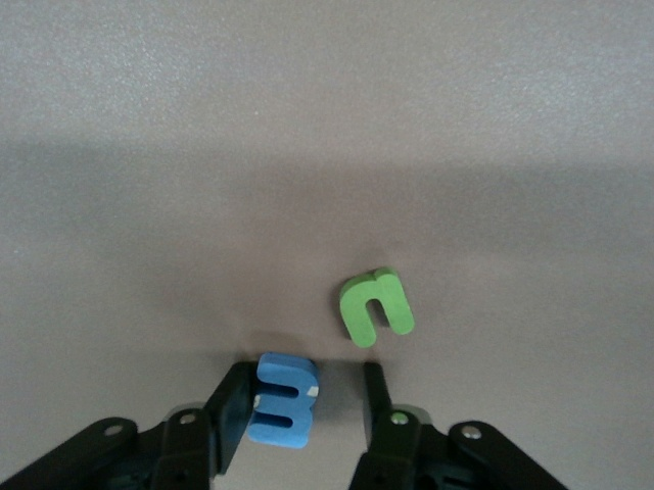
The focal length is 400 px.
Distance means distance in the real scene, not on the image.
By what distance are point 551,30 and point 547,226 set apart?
0.062 m

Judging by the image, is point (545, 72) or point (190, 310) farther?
point (190, 310)

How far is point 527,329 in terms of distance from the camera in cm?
14.8

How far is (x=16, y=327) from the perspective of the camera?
148 millimetres

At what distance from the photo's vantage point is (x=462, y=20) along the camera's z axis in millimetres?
120

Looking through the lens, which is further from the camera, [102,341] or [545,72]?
[102,341]

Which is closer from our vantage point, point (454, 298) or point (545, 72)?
point (545, 72)

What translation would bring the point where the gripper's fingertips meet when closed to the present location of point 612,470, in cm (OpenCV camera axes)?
(12.9, 3.1, 0.1)

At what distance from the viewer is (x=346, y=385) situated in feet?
0.508

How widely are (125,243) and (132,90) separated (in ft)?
0.169

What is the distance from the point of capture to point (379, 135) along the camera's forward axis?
129mm

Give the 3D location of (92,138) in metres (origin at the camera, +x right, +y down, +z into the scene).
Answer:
(-0.078, -0.037, 0.129)

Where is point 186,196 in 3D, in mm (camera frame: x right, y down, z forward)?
(-49, -18, 135)

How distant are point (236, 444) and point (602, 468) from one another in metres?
0.152

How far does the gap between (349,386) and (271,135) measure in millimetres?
98

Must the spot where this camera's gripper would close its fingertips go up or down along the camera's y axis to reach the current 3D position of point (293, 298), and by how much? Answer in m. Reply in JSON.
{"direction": "up", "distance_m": 0.044}

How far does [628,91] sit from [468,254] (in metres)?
0.071

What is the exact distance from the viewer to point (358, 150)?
130 millimetres

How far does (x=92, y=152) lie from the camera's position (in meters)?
0.131

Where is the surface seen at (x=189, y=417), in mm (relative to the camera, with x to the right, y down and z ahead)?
(-41, 49, 115)

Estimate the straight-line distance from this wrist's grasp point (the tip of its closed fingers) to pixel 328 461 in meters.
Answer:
0.029

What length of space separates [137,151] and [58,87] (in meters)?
0.030

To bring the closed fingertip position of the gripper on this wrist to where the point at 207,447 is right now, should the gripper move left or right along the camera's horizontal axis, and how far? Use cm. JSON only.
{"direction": "left", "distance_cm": 2.0}

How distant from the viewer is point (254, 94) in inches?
4.95

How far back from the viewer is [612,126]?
12.8cm
